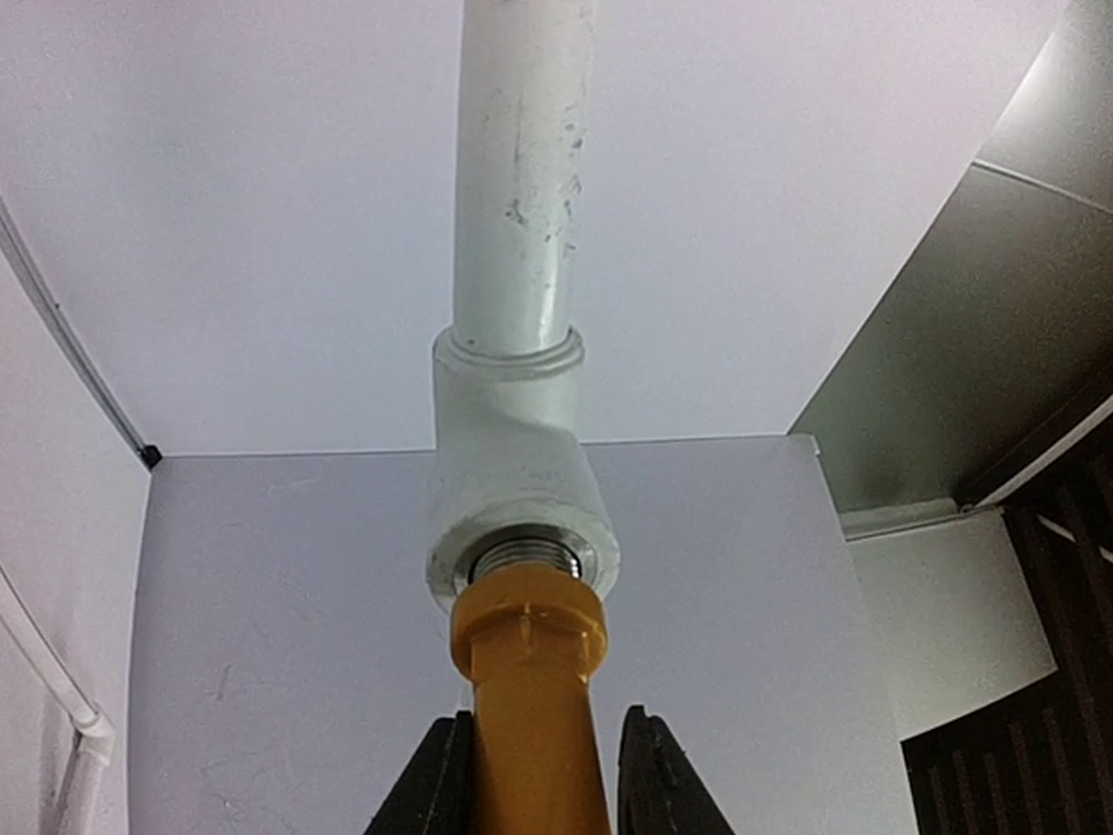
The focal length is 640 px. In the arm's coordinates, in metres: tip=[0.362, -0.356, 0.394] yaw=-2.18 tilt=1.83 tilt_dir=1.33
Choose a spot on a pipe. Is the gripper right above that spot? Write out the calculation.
Pipe: pixel (526, 28)
Spot straight below the gripper: (474, 749)
Gap right in the image ≈ -0.014 m, after correcting for the viewing angle (in raw pixels, the point is right of the landing spot)
Gap up in the image ≈ -0.118 m, after correcting for the viewing angle (in raw pixels, the point is above the landing spot)
Image right, in the arm's axes = (cos(yaw), sin(yaw)) = (cos(-2.18), sin(-2.18)) = (-0.572, -0.820)
Image up, in the arm's axes = (-sin(yaw), cos(yaw)) = (0.820, -0.572)
Move = gap right × image right + gap up × image up = -0.014 × (-0.572, -0.820) + (-0.118) × (0.820, -0.572) = (-0.089, 0.079) m
Target = tip + move = (0.362, -0.356) + (-0.089, 0.079) = (0.273, -0.277) m
Distance to move = √((-0.089)² + 0.079²) = 0.119 m
Lined up (within 0.02 m)? 0.119 ≥ 0.02, so no
